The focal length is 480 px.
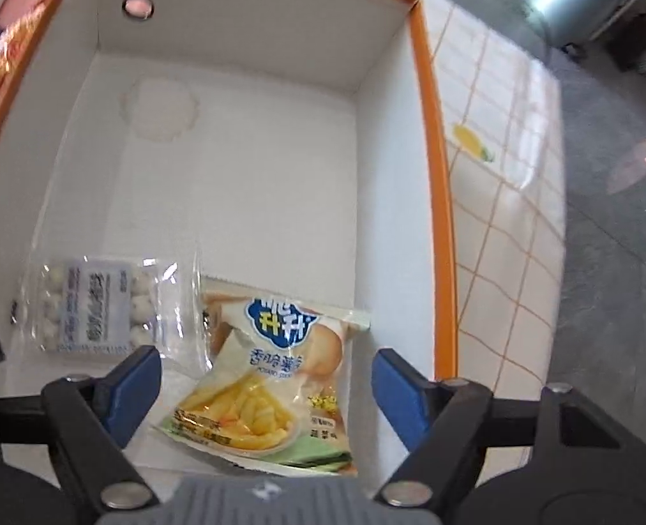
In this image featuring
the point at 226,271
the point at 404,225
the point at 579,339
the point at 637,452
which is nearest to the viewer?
the point at 637,452

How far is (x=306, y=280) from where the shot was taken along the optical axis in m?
0.310

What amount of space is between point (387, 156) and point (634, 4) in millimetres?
1730

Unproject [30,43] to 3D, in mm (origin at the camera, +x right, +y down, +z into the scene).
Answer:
(-134, -103, 176)

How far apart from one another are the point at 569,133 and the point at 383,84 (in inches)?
43.52

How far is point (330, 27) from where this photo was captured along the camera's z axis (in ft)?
0.995

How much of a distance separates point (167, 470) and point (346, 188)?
0.223m

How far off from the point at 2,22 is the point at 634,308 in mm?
1373

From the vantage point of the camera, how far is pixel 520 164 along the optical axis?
0.428m

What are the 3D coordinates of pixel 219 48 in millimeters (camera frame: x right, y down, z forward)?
(-74, -157, 322)

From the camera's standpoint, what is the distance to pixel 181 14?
288 mm

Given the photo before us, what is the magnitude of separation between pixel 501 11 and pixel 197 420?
146.9cm

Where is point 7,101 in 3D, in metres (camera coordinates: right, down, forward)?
(-0.136, -0.070, 0.167)

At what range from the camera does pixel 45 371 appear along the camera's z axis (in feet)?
0.761

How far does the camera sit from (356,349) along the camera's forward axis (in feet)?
0.941

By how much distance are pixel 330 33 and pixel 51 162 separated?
8.23 inches

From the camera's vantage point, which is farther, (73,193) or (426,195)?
(73,193)

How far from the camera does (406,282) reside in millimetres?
251

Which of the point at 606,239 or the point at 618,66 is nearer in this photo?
the point at 606,239

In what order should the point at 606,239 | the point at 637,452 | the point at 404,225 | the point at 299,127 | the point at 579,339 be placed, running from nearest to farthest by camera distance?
the point at 637,452
the point at 404,225
the point at 299,127
the point at 579,339
the point at 606,239

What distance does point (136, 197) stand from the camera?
288 mm

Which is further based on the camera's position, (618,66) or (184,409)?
(618,66)

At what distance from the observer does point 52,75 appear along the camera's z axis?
221 millimetres
